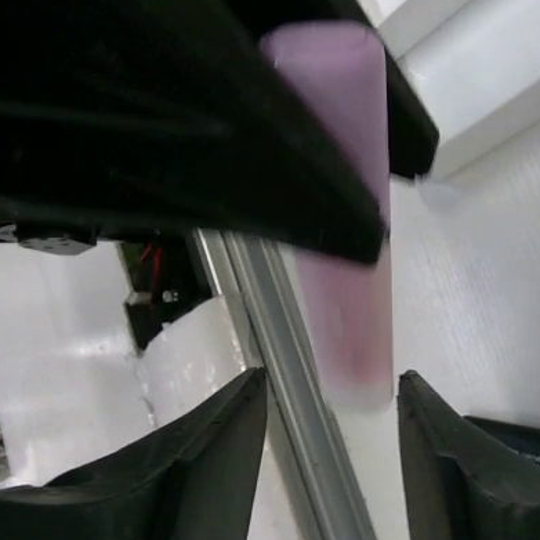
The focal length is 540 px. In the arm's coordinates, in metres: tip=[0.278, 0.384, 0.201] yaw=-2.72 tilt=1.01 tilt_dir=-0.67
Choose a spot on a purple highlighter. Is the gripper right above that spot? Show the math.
Purple highlighter: at (355, 326)
Spot straight below the gripper: (538, 341)
Gap right in the image ≈ 0.023 m, ignoring height (the point only appears left of the landing spot because of the viewpoint)
Gap up in the image ≈ 0.016 m
Image right, in the arm's axes = (cos(yaw), sin(yaw)) = (cos(-2.72), sin(-2.72)) = (-0.912, -0.409)
Image up, in the arm's axes = (-sin(yaw), cos(yaw)) = (0.409, -0.912)
Move = gap right × image right + gap up × image up = 0.023 × (-0.912, -0.409) + 0.016 × (0.409, -0.912) = (-0.014, -0.024) m
Target = tip + move = (0.278, 0.384) + (-0.014, -0.024) = (0.264, 0.360) m
Length of the move = √((-0.014)² + (-0.024)²) = 0.028 m
Lined up (within 0.02 m)? 0.028 ≥ 0.02, so no
